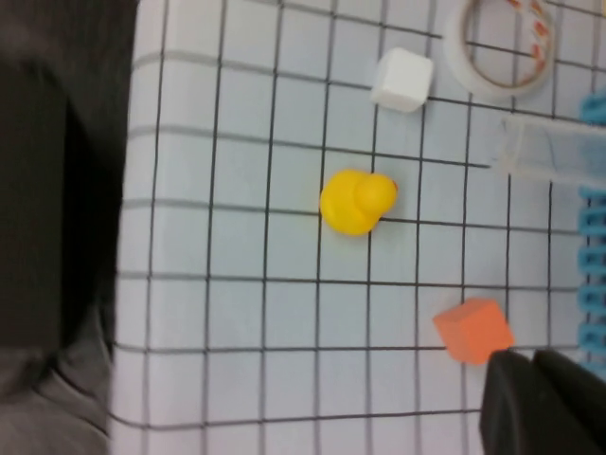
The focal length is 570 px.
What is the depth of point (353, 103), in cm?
49.9
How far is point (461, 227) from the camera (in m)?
0.528
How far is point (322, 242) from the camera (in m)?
0.485
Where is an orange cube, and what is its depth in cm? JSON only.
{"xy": [473, 329], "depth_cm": 47.7}
